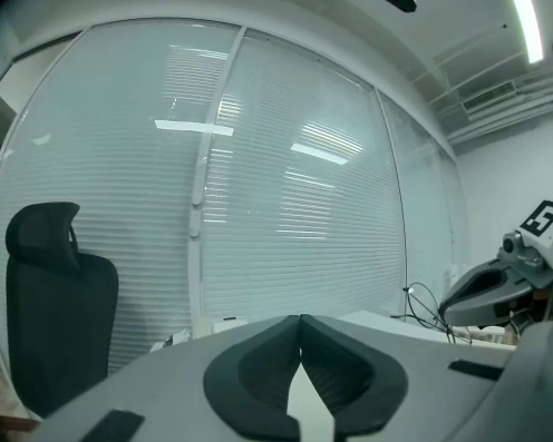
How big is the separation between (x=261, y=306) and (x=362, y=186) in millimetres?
734

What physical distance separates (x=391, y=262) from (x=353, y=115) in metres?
0.911

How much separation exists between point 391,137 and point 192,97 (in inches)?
48.53

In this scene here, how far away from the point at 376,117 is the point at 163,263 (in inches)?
56.91

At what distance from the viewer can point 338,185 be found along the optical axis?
0.732 meters

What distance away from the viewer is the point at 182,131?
541 millimetres

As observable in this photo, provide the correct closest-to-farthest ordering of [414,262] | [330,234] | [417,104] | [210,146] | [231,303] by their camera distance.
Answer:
[231,303] → [210,146] → [330,234] → [414,262] → [417,104]

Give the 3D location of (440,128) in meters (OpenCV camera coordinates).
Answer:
(2.402, -1.509, 1.692)

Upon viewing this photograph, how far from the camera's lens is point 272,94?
2.321 ft

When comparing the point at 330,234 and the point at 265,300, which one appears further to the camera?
the point at 330,234

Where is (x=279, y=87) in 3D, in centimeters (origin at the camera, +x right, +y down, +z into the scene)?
(-0.5, -66.3, 73.1)

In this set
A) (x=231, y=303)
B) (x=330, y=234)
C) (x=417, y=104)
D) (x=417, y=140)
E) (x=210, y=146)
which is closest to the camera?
(x=231, y=303)

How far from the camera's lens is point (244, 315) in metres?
0.502

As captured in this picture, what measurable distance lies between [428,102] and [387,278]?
2846 millimetres

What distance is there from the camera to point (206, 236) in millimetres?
518

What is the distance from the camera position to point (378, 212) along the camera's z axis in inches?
31.46

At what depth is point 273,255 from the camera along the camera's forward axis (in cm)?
57.7

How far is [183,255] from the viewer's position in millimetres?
482

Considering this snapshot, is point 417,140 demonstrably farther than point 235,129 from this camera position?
Yes

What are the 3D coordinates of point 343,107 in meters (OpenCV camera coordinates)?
(0.380, -0.695, 0.869)

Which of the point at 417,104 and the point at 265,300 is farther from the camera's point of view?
the point at 417,104

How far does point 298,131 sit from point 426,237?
3.820ft

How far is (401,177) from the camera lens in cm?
94.5
